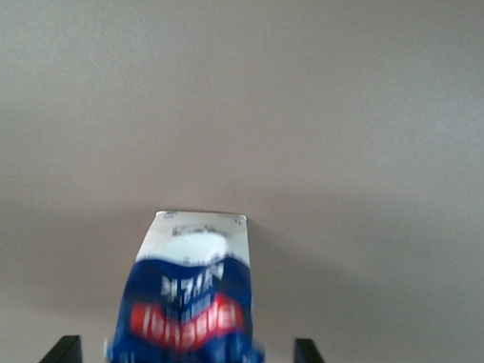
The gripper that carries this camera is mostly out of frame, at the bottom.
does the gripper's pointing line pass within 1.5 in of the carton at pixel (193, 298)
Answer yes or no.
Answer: yes
